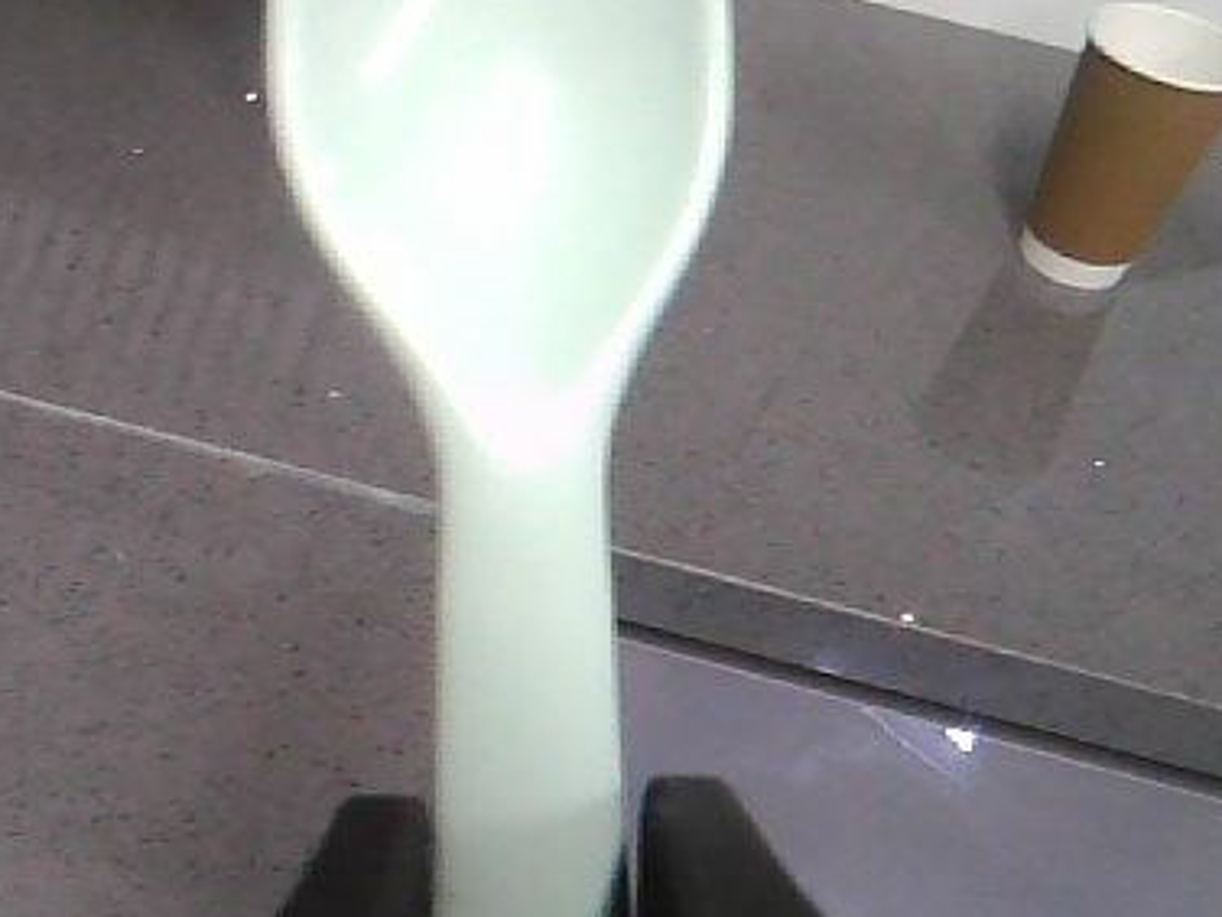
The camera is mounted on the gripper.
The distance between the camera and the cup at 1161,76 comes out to 0.848 meters.
